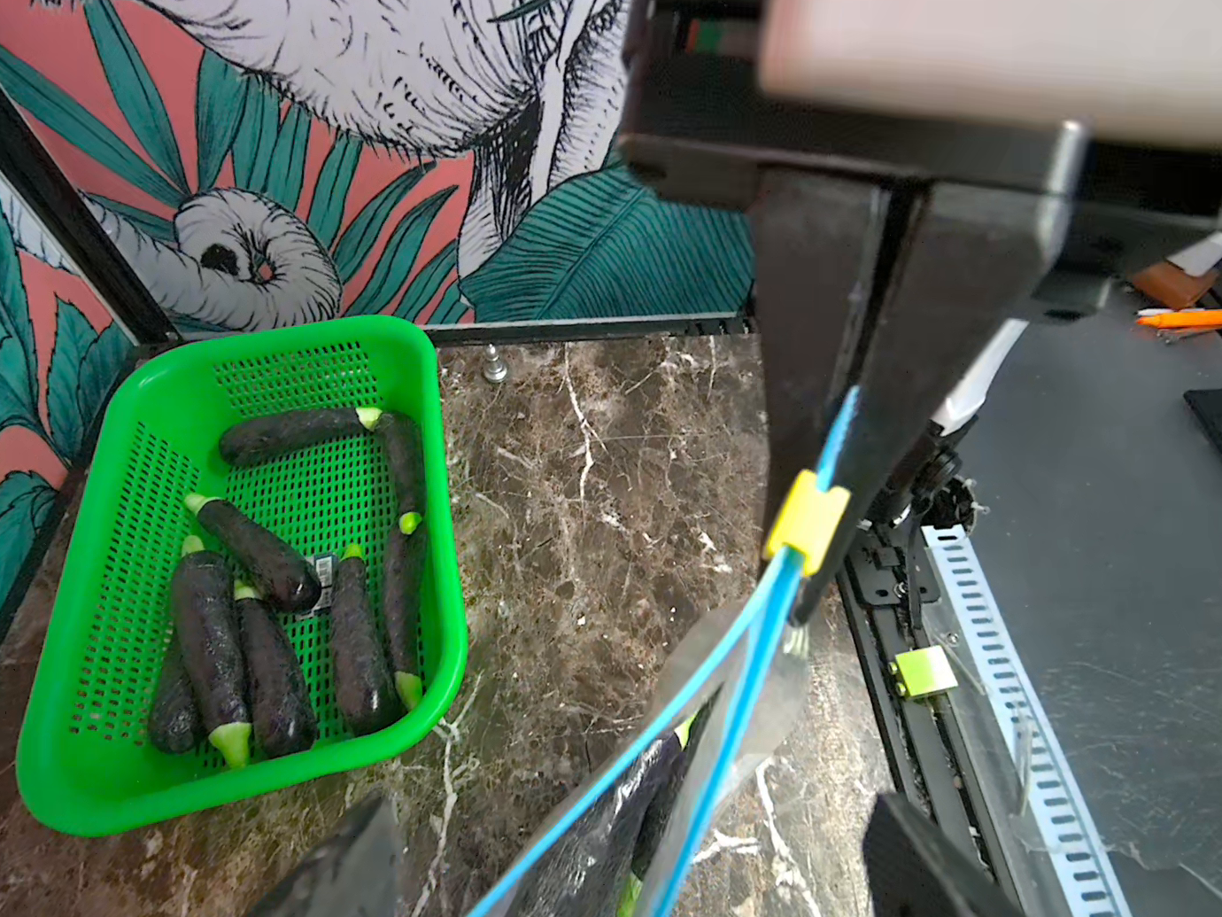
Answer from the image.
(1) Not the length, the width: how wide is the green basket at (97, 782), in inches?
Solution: 10.5
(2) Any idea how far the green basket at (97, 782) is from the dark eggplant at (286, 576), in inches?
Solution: 6.3
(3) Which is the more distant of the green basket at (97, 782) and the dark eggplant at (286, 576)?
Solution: dark eggplant
